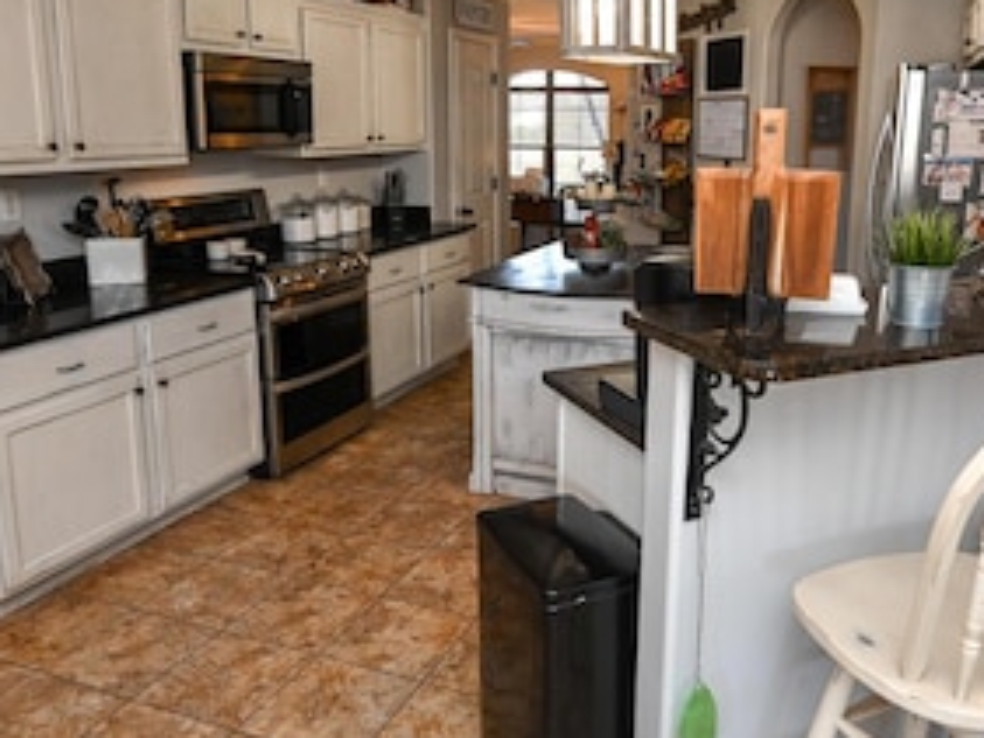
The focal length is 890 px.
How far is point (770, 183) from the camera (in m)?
1.466
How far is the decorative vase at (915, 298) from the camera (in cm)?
149.6
